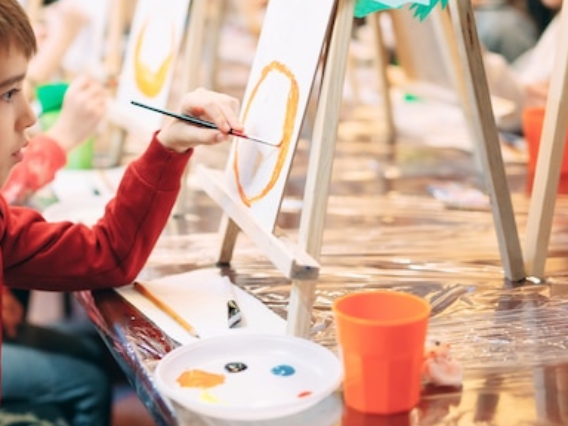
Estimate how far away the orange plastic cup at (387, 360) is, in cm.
99.2
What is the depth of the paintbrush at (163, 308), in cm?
131.2
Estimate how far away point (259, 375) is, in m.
1.08
